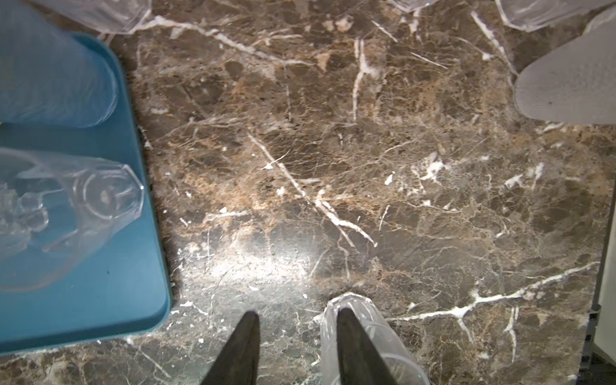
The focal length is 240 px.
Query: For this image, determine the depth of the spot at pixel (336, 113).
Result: 0.235 m
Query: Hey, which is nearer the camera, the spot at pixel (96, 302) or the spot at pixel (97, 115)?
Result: the spot at pixel (97, 115)
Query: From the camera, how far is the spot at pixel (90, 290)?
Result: 0.237 m
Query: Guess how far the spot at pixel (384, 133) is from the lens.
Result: 0.242 m
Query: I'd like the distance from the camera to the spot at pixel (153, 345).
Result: 0.259 m
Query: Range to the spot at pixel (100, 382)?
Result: 0.261 m
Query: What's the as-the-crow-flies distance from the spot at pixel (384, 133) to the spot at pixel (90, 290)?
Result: 0.337 m
